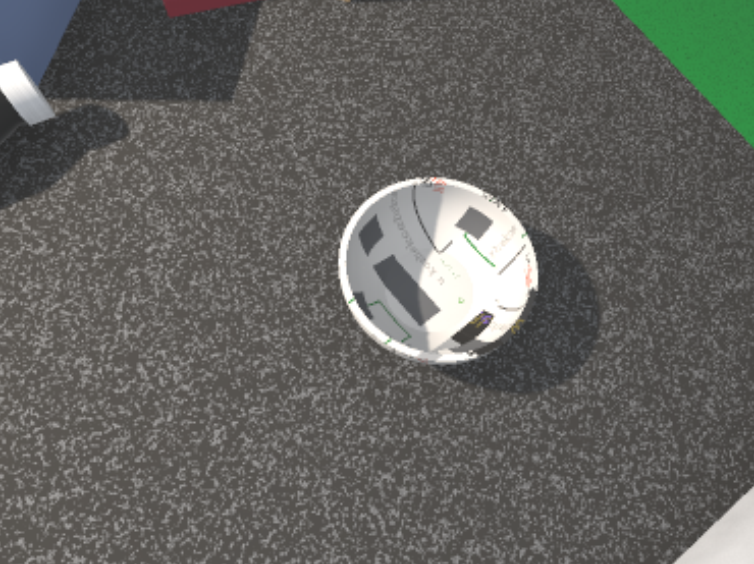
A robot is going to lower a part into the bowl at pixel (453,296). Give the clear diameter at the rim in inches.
4 in
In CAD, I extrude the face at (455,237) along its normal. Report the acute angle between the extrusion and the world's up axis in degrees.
41 deg
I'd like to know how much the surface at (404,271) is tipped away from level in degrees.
1 deg
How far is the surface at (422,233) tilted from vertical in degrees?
51 deg
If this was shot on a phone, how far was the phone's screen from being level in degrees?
23 deg
